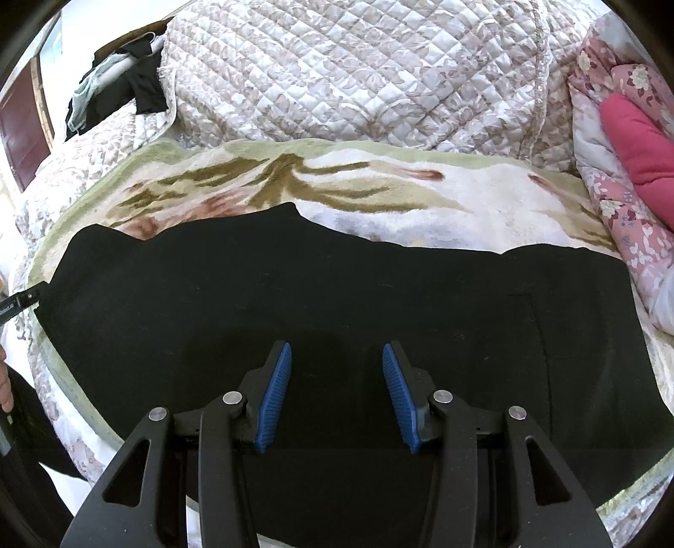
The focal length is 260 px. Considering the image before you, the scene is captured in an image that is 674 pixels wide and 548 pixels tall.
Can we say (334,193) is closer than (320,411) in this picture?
No

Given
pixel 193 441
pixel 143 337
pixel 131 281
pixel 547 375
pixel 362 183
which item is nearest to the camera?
pixel 193 441

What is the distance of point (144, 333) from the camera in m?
0.148

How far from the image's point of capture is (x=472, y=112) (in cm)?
31.6

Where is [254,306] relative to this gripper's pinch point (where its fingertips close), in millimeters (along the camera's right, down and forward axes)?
(-53, -21, 31)

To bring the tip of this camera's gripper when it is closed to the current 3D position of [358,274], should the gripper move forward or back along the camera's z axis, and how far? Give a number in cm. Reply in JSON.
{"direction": "forward", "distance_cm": 4.0}

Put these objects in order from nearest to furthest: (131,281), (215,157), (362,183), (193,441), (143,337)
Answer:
(193,441)
(143,337)
(131,281)
(362,183)
(215,157)

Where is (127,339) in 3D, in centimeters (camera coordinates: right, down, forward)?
(-15.5, 4.3, 14.4)

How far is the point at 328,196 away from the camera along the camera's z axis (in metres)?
0.273

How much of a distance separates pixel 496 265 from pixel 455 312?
4.8 centimetres

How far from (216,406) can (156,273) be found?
6.68 inches

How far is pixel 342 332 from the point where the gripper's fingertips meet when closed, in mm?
16

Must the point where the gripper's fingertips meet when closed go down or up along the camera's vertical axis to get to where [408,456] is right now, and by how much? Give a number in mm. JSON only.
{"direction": "down", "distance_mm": 40}

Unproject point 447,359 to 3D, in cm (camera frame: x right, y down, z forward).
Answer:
(5.7, 3.9, 11.9)

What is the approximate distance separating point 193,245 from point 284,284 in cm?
10.3

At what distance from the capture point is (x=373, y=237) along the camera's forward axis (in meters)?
0.219

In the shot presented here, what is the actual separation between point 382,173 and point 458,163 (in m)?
0.137

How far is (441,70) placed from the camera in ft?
0.897

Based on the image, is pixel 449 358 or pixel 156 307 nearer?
pixel 449 358

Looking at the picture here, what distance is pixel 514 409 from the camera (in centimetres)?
6.2

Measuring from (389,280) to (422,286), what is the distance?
2.1 centimetres

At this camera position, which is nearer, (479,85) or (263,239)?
(263,239)

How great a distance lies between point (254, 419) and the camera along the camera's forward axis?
0.069 meters

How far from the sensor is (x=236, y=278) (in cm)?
17.6

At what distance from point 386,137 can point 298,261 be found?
33.1 cm

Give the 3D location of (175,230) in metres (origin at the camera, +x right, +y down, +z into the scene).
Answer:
(-0.159, -0.052, 0.219)

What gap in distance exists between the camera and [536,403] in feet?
0.285
